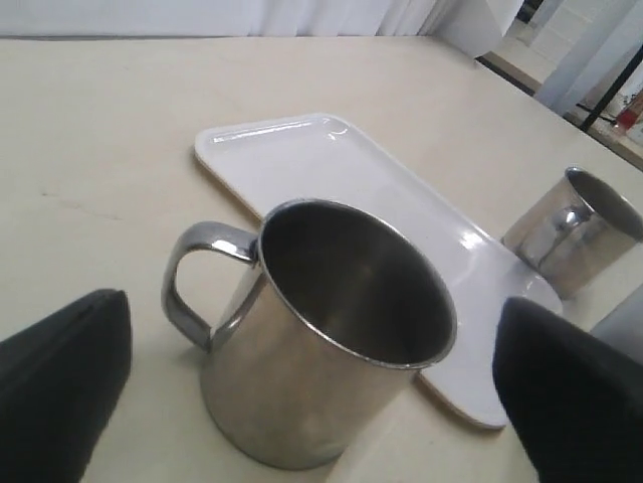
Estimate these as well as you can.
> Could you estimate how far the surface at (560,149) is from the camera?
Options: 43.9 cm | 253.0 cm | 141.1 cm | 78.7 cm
78.7 cm
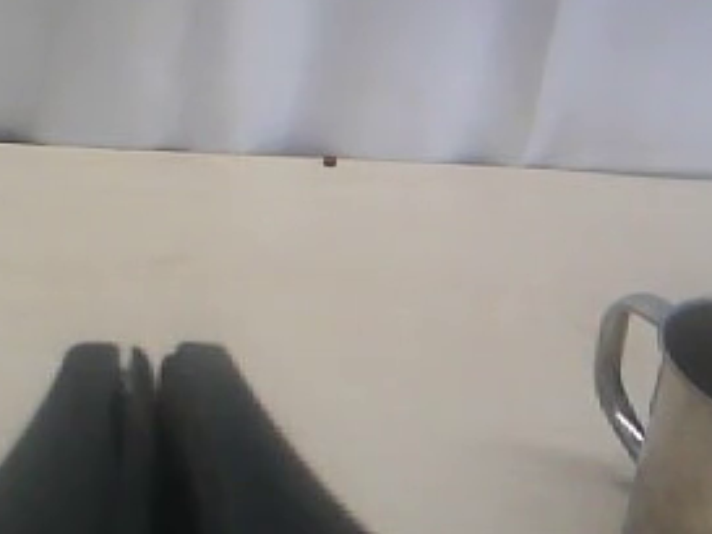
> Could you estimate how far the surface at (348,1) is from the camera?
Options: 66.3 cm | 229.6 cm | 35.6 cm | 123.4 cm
66.3 cm
